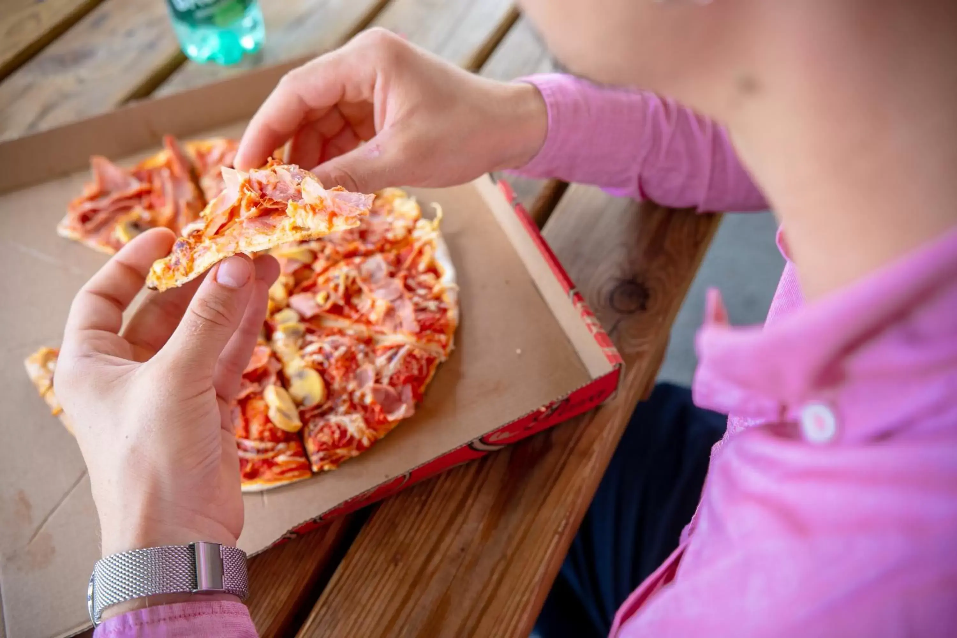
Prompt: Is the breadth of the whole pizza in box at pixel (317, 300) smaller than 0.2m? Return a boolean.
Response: false

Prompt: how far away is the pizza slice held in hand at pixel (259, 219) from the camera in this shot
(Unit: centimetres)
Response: 44.4cm

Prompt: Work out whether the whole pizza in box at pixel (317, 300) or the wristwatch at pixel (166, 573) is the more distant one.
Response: the whole pizza in box

